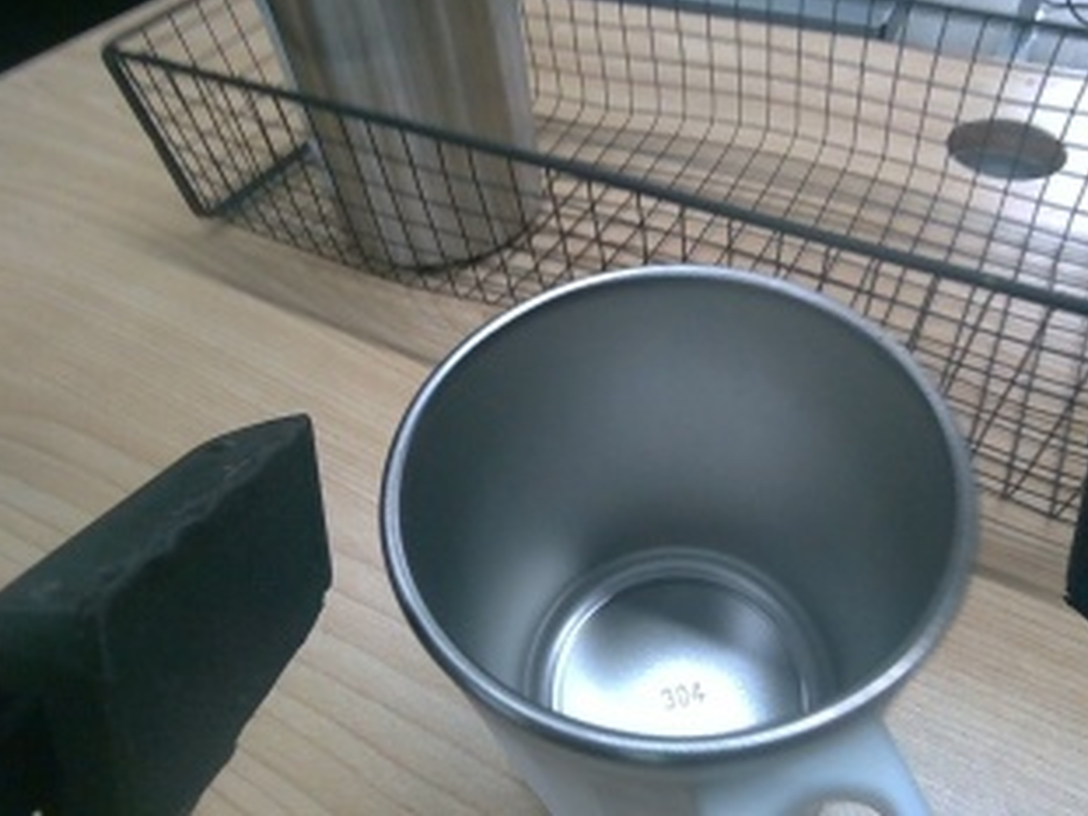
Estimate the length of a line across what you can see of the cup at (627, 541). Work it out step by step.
Real size: about 8.1 cm
Endpoints: (386, 541), (974, 541)
Size in pixels = 974 - 386 = 588 px
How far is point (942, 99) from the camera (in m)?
0.366
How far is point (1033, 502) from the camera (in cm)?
21.9
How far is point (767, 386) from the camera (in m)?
0.148
